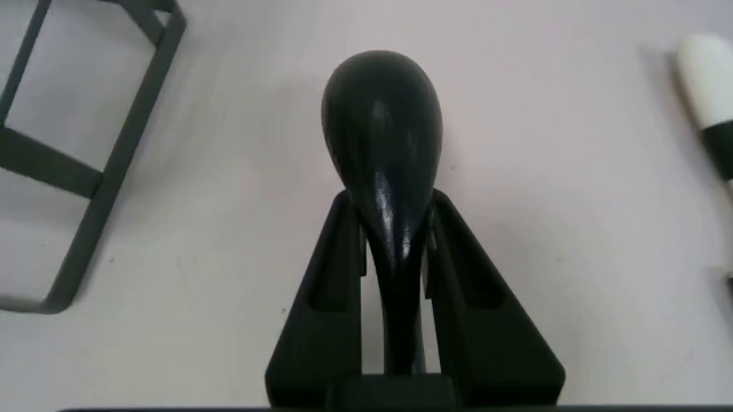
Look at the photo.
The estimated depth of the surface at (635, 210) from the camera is 15 cm.
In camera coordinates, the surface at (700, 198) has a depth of 15 cm.
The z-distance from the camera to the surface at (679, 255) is 15 cm.
